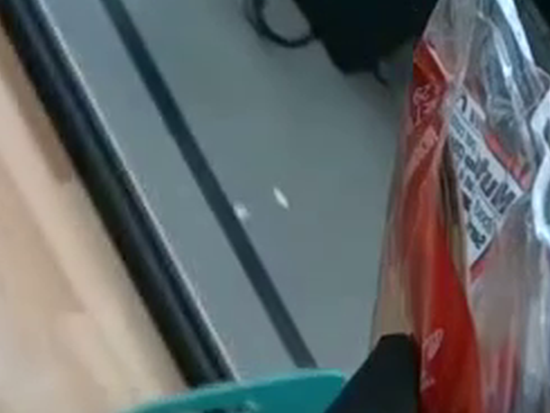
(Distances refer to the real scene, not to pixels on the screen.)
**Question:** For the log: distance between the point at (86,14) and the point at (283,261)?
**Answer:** 0.75m.

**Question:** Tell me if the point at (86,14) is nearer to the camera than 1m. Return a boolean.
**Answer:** False

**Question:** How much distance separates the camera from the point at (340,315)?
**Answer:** 1.89m.

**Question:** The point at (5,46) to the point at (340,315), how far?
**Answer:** 1.51m.

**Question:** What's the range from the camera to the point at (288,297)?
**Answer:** 1.80m.

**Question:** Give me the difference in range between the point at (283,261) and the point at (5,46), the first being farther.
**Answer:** 1.38m.

